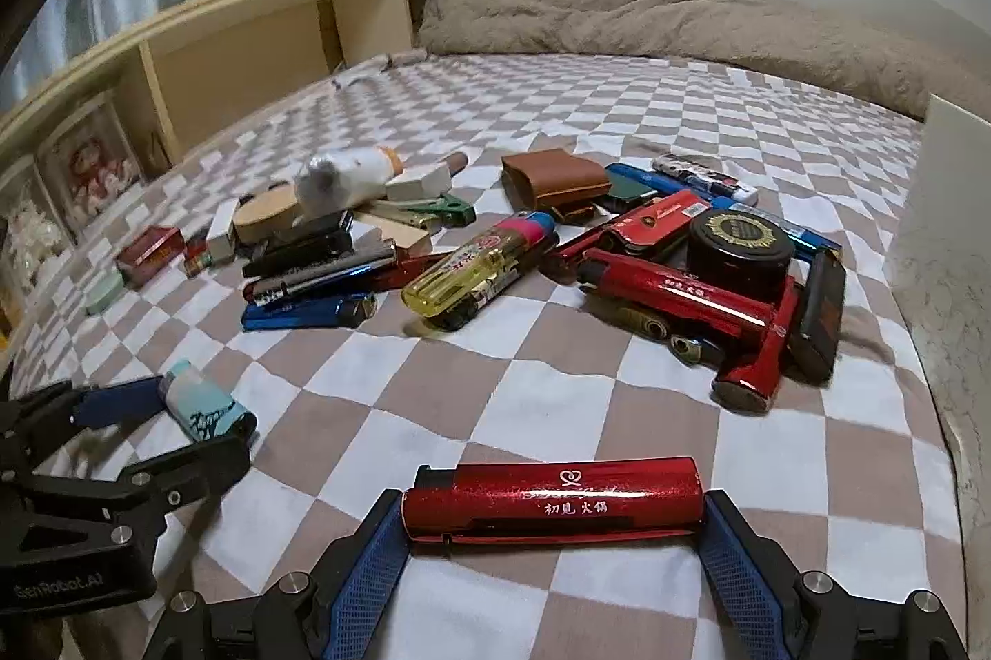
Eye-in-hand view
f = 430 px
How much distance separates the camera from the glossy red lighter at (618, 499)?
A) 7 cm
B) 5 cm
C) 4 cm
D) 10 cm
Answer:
D)
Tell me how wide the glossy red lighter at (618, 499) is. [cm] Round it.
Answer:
2 cm
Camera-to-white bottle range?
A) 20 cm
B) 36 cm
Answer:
A)
